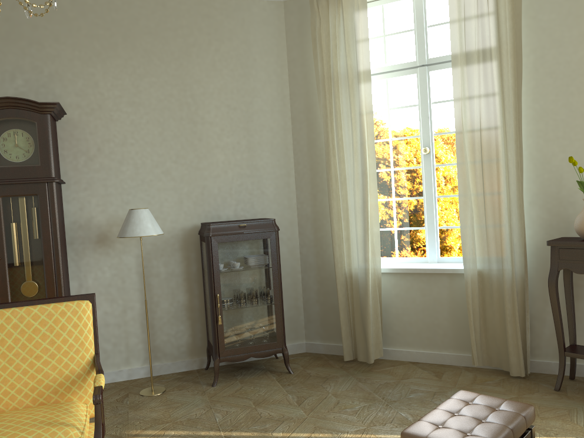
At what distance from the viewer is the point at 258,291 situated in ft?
14.9

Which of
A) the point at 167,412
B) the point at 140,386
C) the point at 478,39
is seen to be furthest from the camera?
the point at 140,386

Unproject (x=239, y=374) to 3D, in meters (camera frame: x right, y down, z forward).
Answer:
(-0.47, 1.40, 4.71)

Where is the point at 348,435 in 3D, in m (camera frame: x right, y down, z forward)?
(0.37, 1.40, 3.37)

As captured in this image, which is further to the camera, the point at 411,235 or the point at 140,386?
the point at 411,235

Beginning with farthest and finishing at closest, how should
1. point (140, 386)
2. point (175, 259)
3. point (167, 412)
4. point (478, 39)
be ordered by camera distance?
point (175, 259), point (140, 386), point (478, 39), point (167, 412)

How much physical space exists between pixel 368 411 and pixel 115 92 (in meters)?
3.43

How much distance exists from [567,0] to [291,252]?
3.16 meters

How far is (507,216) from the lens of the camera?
4.16 meters

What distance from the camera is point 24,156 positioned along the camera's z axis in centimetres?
403

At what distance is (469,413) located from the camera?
7.50 ft

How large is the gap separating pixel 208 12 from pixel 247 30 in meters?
0.40

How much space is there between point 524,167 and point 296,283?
235 centimetres

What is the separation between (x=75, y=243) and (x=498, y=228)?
360 cm

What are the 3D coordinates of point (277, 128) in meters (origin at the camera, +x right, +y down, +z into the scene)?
(-0.14, -0.90, 5.14)

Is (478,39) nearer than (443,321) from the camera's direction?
Yes

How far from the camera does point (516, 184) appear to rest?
416 centimetres

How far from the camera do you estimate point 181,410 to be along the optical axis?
3.96 meters

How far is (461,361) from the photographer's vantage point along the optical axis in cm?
455

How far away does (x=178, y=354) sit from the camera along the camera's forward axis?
4895mm

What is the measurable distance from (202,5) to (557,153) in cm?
339

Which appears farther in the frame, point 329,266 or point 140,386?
point 329,266

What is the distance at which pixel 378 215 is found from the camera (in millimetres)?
4652
